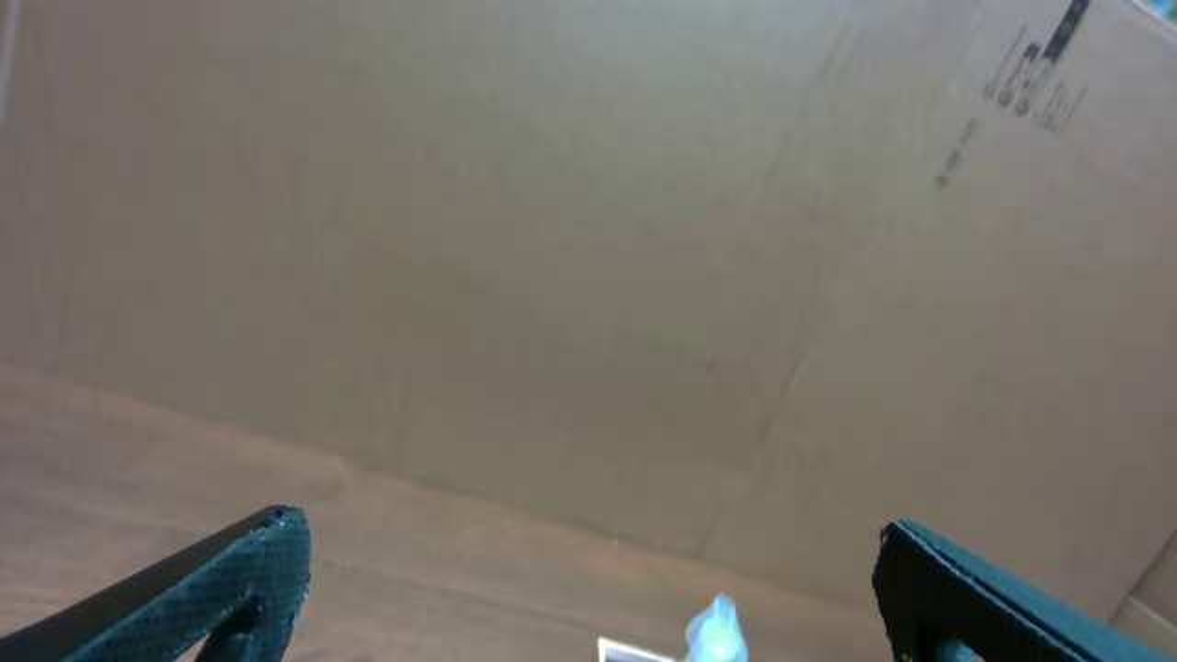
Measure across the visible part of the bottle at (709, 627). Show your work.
True span: about 2.9 cm
Edges: (688, 627), (738, 627)
Apparent span = 738 - 688 = 50 px
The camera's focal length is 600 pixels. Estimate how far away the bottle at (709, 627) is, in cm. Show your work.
Depth = focal length * true span / apparent span = 600 * 2.9 / 50 = 34.8 cm
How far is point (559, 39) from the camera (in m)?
0.551
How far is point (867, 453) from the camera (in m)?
0.742
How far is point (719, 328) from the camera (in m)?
0.663
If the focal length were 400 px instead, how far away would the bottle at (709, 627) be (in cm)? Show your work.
Depth = focal length * true span / apparent span = 400 * 2.9 / 50 = 23.2 cm
